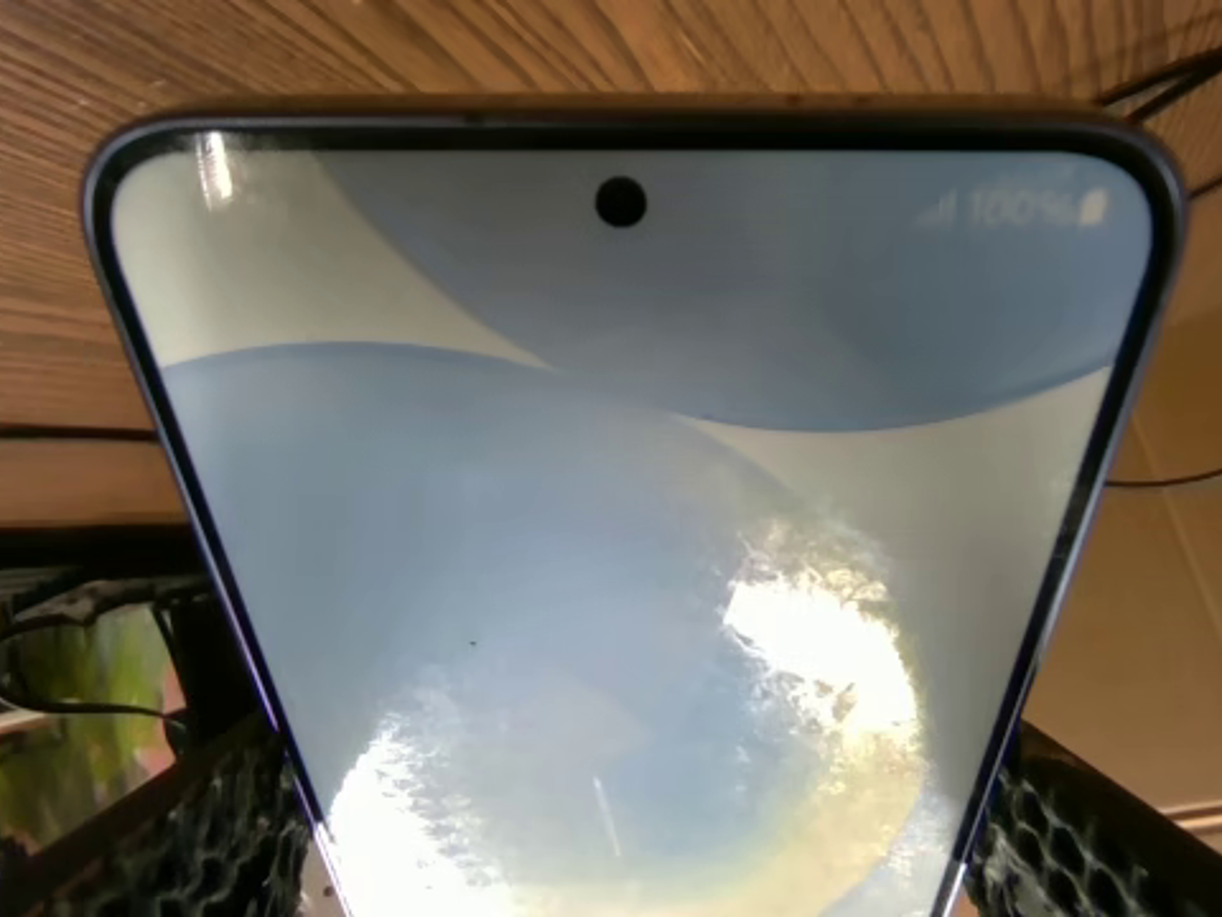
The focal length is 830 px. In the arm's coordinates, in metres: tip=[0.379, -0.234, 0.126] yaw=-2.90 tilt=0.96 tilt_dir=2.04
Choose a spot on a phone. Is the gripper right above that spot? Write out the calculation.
Phone: pixel (640, 390)
Where the gripper would land: (648, 752)
Error right in the picture ≈ 0.010 m
Error up in the picture ≈ 0.035 m
Picture right, in the arm's axes = (cos(yaw), sin(yaw)) = (cos(-2.90), sin(-2.90)) = (-0.971, -0.239)
Picture up, in the arm's axes = (-sin(yaw), cos(yaw)) = (0.239, -0.971)
Move = error right × picture right + error up × picture up = 0.010 × (-0.971, -0.239) + 0.035 × (0.239, -0.971) = (-0.001, -0.036) m
New position = tip + move = (0.379, -0.234) + (-0.001, -0.036) = (0.378, -0.270) m
Distance to move = √((-0.001)² + (-0.036)²) = 0.036 m
Lined up (within 0.02 m)? 0.036 ≥ 0.02, so no
